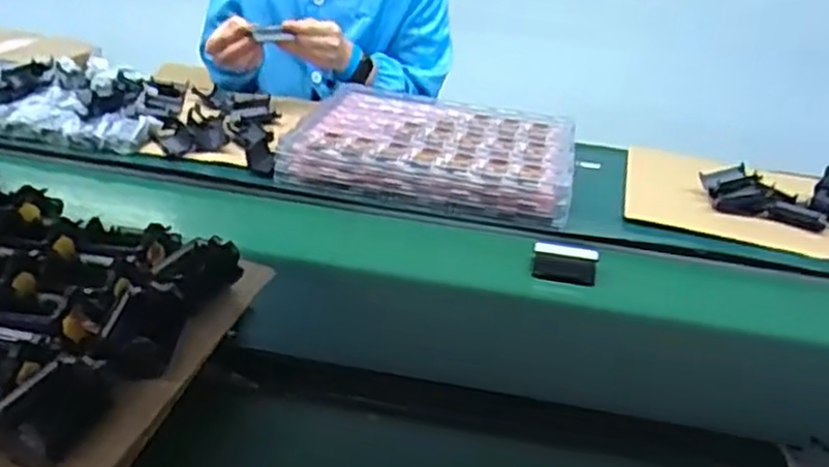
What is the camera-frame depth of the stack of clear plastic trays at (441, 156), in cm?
103.5
